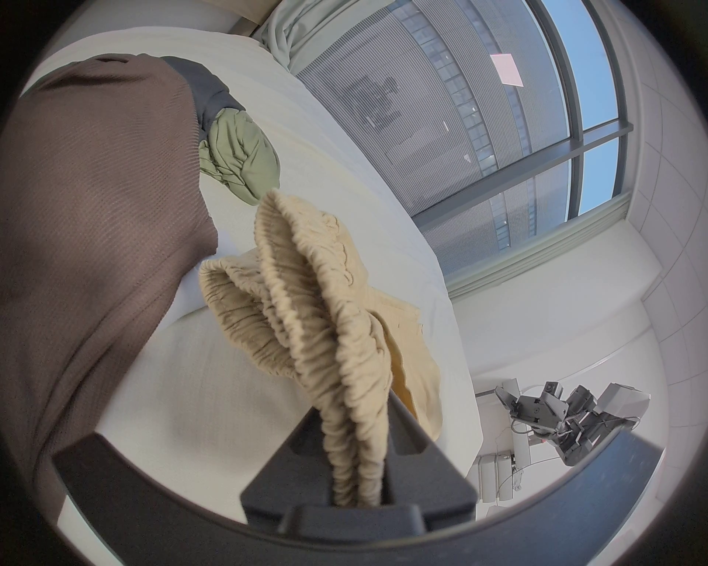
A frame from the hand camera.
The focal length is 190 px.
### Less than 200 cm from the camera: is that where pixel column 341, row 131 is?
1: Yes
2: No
1: Yes

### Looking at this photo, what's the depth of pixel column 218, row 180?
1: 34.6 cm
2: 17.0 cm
2: 17.0 cm

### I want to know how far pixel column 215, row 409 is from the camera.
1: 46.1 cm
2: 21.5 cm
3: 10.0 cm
3: 10.0 cm

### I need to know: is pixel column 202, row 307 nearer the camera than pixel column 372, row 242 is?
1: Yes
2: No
1: Yes

